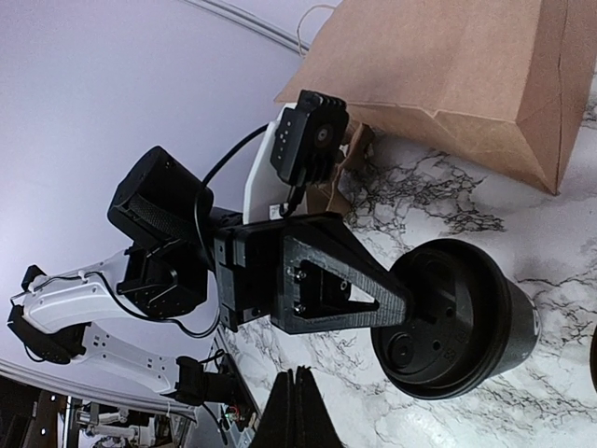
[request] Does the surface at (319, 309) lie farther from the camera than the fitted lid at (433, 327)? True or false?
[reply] True.
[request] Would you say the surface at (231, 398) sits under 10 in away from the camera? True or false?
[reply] False.
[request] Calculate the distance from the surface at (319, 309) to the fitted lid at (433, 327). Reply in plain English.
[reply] About 2.8 in.
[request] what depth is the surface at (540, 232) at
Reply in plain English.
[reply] 7.9 in or so.
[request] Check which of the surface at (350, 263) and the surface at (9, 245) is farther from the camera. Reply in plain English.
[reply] The surface at (9, 245).
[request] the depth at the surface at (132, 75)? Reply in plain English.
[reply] I'd say 24.0 in.
